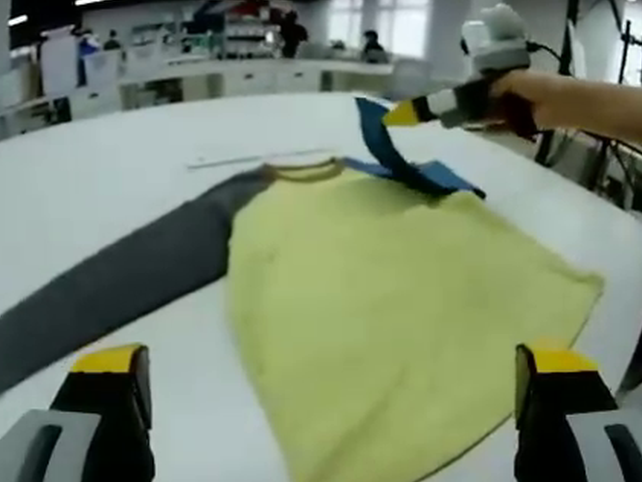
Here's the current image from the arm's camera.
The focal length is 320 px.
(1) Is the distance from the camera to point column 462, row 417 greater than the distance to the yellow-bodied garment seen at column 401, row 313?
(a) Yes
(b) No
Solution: (b)
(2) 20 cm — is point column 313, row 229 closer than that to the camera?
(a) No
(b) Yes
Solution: (a)
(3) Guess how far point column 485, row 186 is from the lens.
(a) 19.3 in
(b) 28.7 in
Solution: (a)
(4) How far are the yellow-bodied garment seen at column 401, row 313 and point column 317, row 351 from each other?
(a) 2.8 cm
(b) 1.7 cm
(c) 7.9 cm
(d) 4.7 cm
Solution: (c)
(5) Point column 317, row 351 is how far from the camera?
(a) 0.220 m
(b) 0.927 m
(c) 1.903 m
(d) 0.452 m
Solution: (a)
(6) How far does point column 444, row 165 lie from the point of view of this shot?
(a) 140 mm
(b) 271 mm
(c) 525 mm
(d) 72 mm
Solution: (c)
